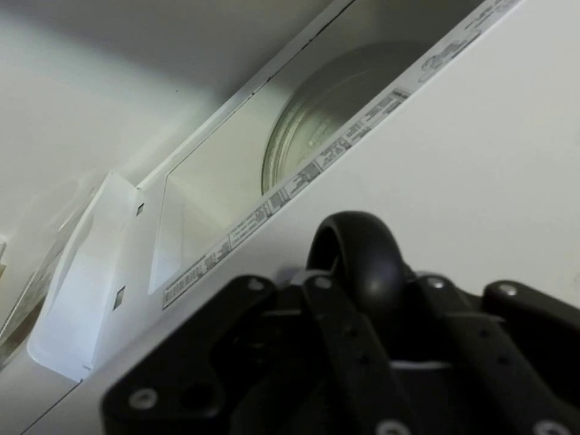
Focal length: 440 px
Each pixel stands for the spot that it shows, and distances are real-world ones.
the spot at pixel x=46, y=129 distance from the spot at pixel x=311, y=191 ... 15 inches.
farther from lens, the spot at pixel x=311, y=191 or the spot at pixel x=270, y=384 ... The spot at pixel x=311, y=191.
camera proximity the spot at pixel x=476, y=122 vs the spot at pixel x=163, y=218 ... The spot at pixel x=476, y=122.
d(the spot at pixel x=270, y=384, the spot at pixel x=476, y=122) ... 7 inches.
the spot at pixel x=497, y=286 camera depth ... 5 inches.
